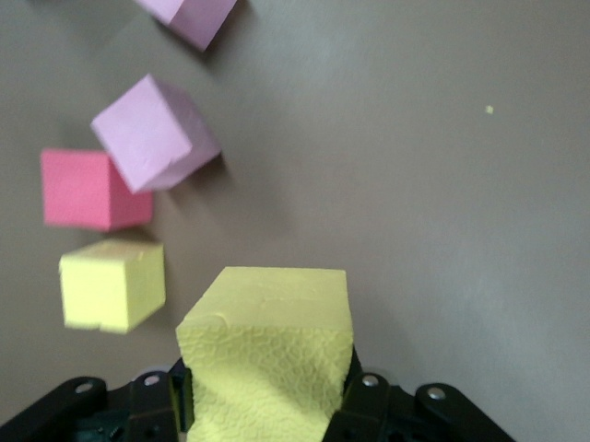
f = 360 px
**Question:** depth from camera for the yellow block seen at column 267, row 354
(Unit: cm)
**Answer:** That's 11.7 cm.

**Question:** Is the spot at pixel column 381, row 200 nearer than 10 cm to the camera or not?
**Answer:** no

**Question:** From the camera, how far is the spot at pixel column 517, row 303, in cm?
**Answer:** Maybe 30.4 cm.

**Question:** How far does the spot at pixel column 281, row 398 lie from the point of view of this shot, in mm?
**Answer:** Estimated at 119 mm.

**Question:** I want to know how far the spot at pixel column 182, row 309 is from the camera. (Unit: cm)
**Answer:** That's 35.3 cm.

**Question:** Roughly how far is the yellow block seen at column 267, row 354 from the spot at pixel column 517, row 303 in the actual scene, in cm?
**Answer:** Somewhere around 27.4 cm.

